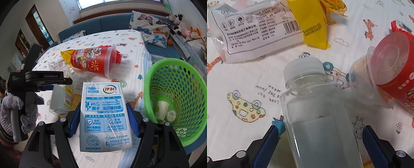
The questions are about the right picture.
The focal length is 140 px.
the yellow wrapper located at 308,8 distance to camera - 0.13 m.
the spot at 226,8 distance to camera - 0.12 m.
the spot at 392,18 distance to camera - 0.23 m.
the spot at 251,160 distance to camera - 0.07 m.
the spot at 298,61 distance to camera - 0.12 m.
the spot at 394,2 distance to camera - 0.26 m.
